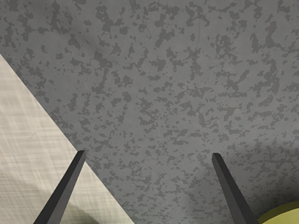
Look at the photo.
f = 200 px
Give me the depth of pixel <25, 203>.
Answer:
0.167 m.
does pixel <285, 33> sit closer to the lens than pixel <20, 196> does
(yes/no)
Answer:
Yes.
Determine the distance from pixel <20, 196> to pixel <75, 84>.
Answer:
0.115 m.
